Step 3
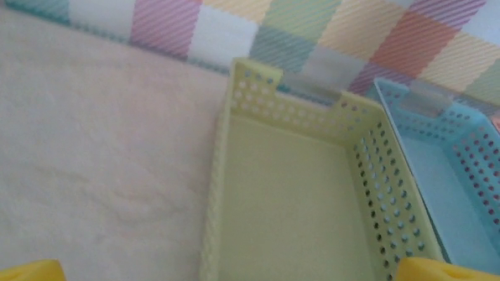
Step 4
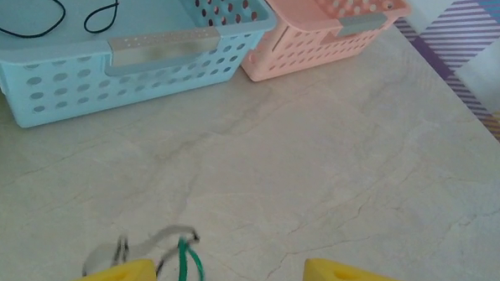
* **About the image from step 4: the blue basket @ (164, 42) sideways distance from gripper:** 4.0 cm left.
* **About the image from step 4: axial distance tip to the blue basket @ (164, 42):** 15.2 cm.
